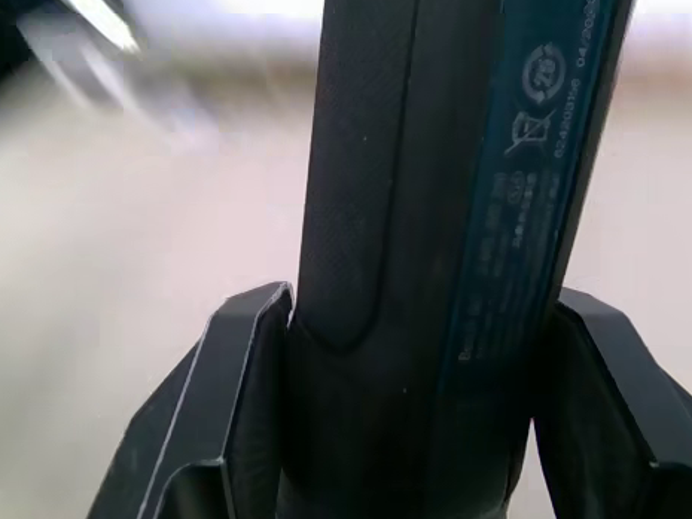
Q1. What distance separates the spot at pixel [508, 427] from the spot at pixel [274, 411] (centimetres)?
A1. Estimated: 3.0 cm.

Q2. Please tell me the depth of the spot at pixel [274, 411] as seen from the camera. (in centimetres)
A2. 7.8 cm or so.

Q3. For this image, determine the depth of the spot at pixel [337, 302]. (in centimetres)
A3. Around 7.1 cm.

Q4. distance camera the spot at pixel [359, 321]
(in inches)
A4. It's about 2.7 in away.

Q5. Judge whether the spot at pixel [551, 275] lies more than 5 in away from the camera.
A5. no

